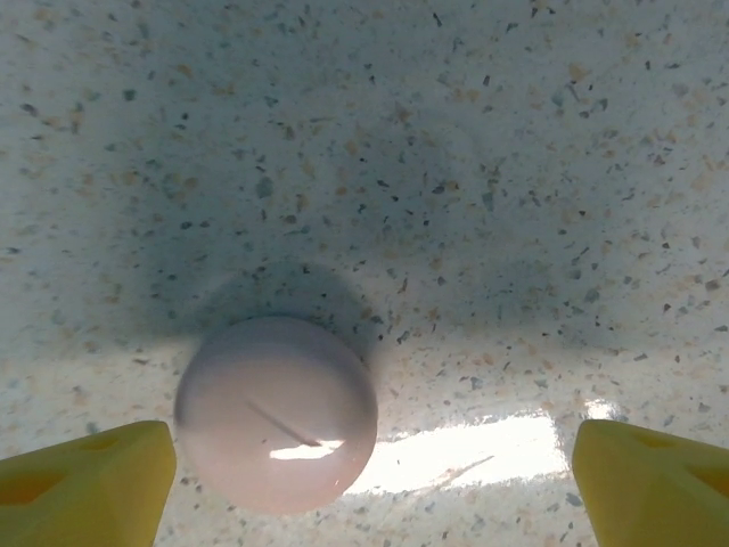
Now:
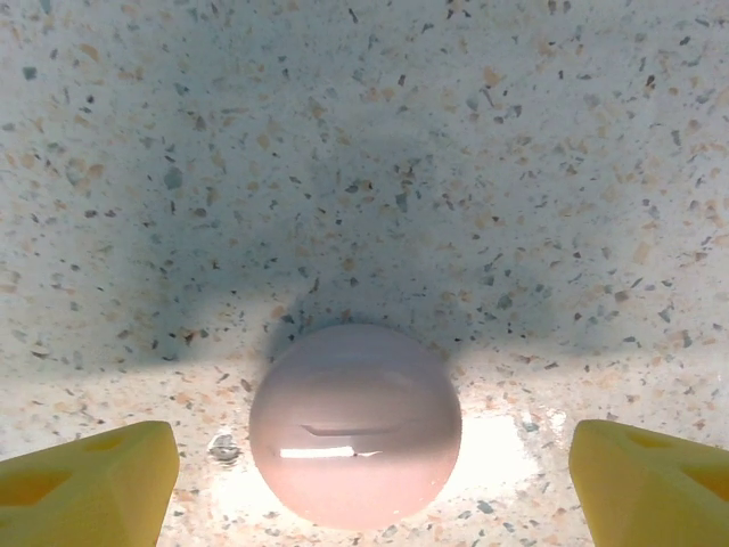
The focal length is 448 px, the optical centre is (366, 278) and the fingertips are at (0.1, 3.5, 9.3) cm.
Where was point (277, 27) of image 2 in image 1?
[363, 36]
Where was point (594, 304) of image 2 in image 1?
[683, 295]
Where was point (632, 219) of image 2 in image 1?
[723, 207]
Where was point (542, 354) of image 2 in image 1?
[631, 346]
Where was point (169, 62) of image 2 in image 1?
[259, 75]
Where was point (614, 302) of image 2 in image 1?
[705, 292]
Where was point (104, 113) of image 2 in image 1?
[198, 128]
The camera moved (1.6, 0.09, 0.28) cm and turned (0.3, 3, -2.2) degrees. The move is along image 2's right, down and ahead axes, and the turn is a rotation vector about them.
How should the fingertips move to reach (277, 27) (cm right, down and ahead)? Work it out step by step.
Same point in image 1: (363, 36)
Lens distortion: small
Without the rotation = (363, 36) rotated by (-0.3, -3, 2.2) degrees = (349, 38)
Parallax in x = 349 - 277 = 72 px
Pixels from centre = 349 - 366 = -17 px
Depth = (focal length × move right - pixels from centre × move ahead) / parallax = (448 × 1.6 - (-17) × 0.28) / 72 = (716.8 - (-4.76)) / 72 = 721.56 / 72 = 10.0 cm
Right of the camera = (x - centre x) × depth / focal length = (277 - 366) × 10.0 / 448 = -2.0 cm
Down from the camera = (y - centre y) × depth / focal length = (27 - 278) × 10.0 / 448 = -5.6 cm
Offset = (right, down, depth) - fingertips = (-2.0, -5.6, 10.0) - (0.1, 3.5, 9.3) = (-2.1, -9.1, 0.7) cm
Between the fingers? no
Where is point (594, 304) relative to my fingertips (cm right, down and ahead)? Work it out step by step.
Same point in image 1: (683, 295)
Lens distortion: small
Without the rotation = (683, 295) rotated by (-0.3, -3, 2.2) degrees = (648, 308)
Parallax in x = 648 - 594 = 54 px
Pixels from centre = 648 - 366 = 282 px
Depth = (focal length × move right - pixels from centre × move ahead) / parallax = (448 × 1.6 - 282 × 0.28) / 54 = (716.8 - 78.96) / 54 = 637.84 / 54 = 11.8 cm
Right of the camera = (x - centre x) × depth / focal length = (594 - 366) × 11.8 / 448 = 6.0 cm
Down from the camera = (y - centre y) × depth / focal length = (304 - 278) × 11.8 / 448 = 0.7 cm
Offset = (right, down, depth) - fingertips = (6.0, 0.7, 11.8) - (0.1, 3.5, 9.3) = (5.9, -2.8, 2.5) cm
Between the fingers? no
